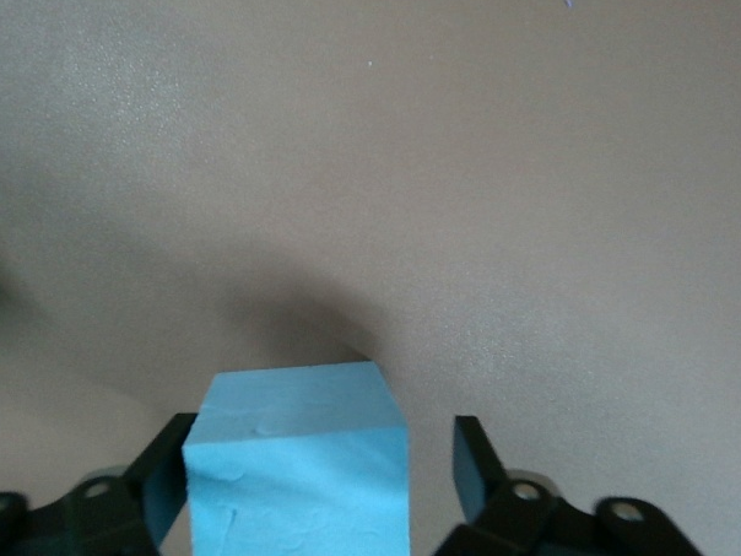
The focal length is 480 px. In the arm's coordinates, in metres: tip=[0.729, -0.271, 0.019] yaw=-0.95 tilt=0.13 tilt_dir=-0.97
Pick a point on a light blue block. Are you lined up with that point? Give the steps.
Light blue block: pixel (296, 452)
Where the gripper would land: (326, 446)
Error right in the picture ≈ -0.011 m
Error up in the picture ≈ 0.016 m
Picture right, in the arm's axes = (cos(yaw), sin(yaw)) = (cos(-0.95), sin(-0.95)) = (0.582, -0.813)
Picture up, in the arm's axes = (-sin(yaw), cos(yaw)) = (0.813, 0.582)
Move = error right × picture right + error up × picture up = -0.011 × (0.582, -0.813) + 0.016 × (0.813, 0.582) = (0.007, 0.018) m
New position = tip + move = (0.729, -0.271) + (0.007, 0.018) = (0.736, -0.253) m
Distance to move = √(0.007² + 0.018²) = 0.019 m
Lined up (within 0.02 m)? 0.019 < 0.02, so yes
